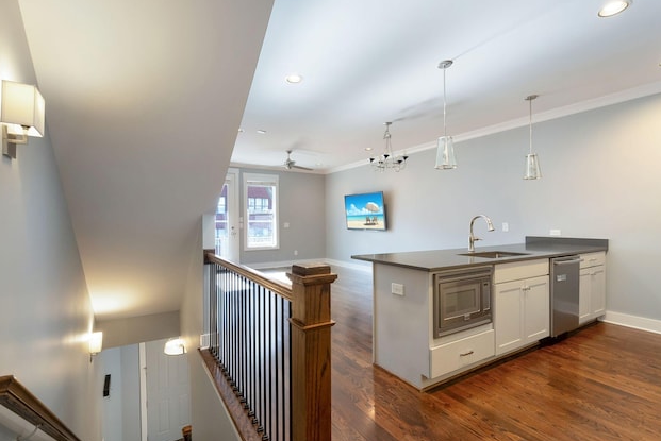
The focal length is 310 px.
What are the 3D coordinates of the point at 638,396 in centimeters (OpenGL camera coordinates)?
(215, -123, -212)

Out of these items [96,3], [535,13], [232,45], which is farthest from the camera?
[535,13]

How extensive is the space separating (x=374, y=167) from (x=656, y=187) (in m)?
4.43

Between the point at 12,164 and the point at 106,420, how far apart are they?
584 cm

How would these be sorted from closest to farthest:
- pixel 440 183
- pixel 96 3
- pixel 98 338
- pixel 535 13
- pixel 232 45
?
pixel 96 3 < pixel 232 45 < pixel 535 13 < pixel 98 338 < pixel 440 183

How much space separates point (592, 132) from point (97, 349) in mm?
6632

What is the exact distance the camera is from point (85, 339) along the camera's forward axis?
3.50 meters

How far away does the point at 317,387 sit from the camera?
1.35 meters

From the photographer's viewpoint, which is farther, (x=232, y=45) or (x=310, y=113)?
(x=310, y=113)

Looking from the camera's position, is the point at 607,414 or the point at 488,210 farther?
the point at 488,210

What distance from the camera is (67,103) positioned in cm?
187

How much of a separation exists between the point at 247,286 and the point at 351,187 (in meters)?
5.56

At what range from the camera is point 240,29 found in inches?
66.9

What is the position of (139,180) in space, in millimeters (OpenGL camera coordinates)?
(-1573, 333, -2550)

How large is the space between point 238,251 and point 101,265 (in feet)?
12.8

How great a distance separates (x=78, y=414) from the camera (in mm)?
2842

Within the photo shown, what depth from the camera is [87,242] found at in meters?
3.10

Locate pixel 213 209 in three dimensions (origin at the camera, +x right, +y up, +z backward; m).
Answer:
(-1.25, 0.11, -3.30)

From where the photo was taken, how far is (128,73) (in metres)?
1.79

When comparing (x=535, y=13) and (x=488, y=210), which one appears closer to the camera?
(x=535, y=13)

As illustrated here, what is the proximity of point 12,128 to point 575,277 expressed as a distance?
456 cm

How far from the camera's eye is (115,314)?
4.48m

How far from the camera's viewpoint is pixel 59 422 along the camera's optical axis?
4.56ft
